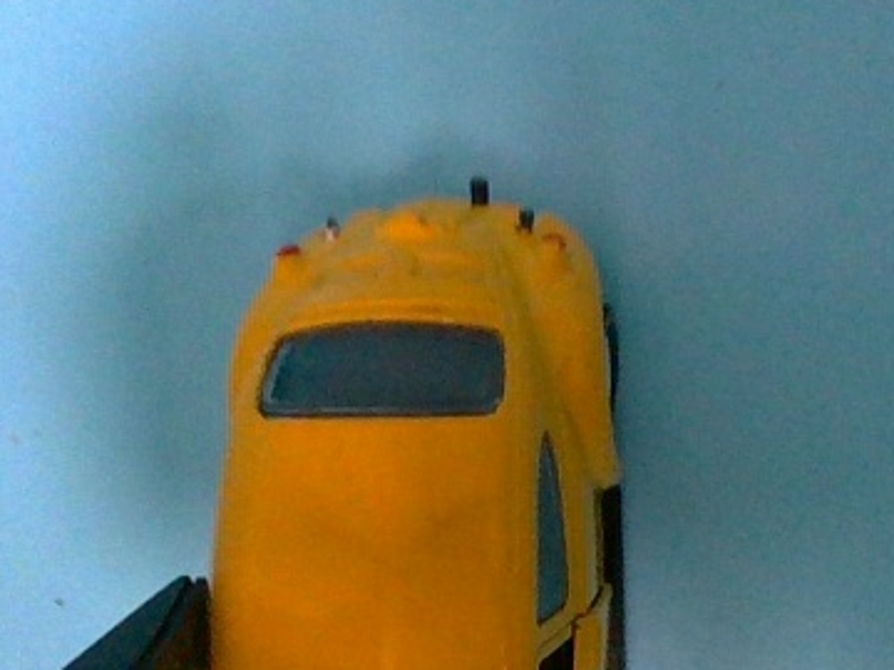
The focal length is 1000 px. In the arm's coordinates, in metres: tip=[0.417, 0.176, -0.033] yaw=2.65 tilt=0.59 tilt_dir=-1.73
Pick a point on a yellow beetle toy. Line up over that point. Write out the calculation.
Yellow beetle toy: pixel (401, 611)
Where the gripper would land: (597, 585)
Gap right in the picture ≈ -0.016 m
Gap up in the picture ≈ 0.000 m
Picture right, in the arm's axes = (cos(yaw), sin(yaw)) = (cos(2.65), sin(2.65)) = (-0.882, 0.472)
Picture up, in the arm's axes = (-sin(yaw), cos(yaw)) = (-0.472, -0.882)
Move = gap right × picture right + gap up × picture up = -0.016 × (-0.882, 0.472) + 0.000 × (-0.472, -0.882) = (0.014, -0.008) m
New position = tip + move = (0.417, 0.176) + (0.014, -0.008) = (0.431, 0.168) m
Distance to move = √(0.014² + (-0.008)²) = 0.016 m
Lined up before the move (within 0.02 m)? 0.016 < 0.02, so yes
